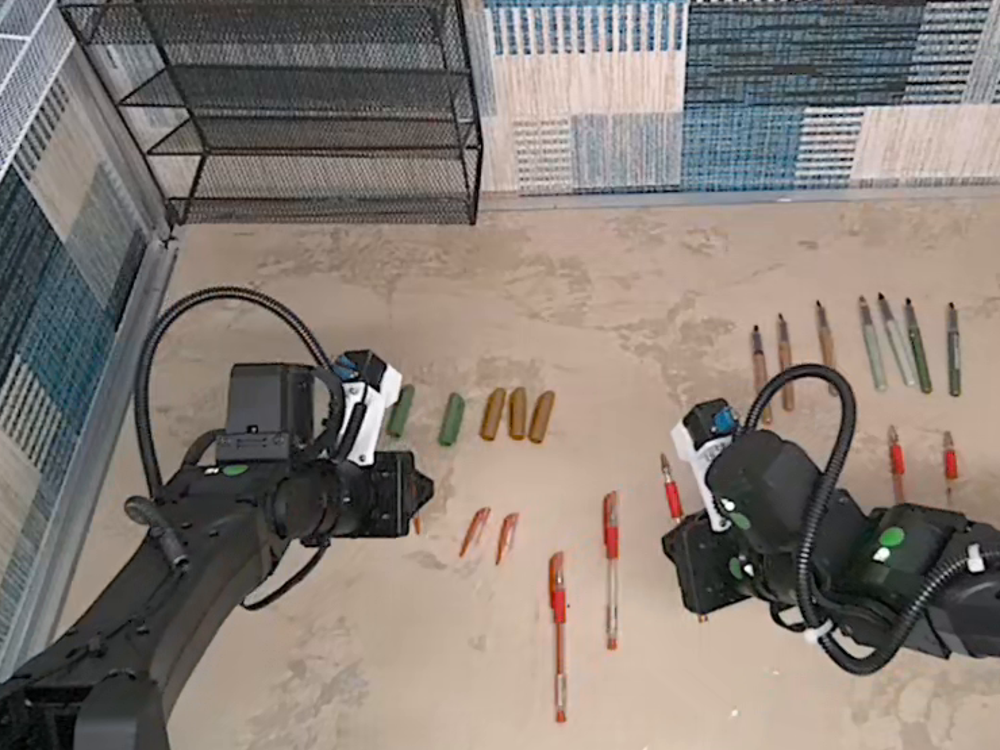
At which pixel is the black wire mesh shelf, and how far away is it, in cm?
(272, 70), 111.2 cm
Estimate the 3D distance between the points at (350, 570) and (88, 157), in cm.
55.9
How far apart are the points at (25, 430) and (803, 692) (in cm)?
76.7
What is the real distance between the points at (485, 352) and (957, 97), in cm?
60.8
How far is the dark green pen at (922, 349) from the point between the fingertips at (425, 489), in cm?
53.6
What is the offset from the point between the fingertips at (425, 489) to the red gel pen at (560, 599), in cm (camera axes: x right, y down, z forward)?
11.7, 10.0, 1.3
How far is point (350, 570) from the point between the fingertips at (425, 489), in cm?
12.1
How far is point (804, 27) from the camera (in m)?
1.095
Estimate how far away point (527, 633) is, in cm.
89.8
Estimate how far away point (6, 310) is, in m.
0.960
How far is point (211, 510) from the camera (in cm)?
61.0
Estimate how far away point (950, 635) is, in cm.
58.8
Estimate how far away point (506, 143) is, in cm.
120.2
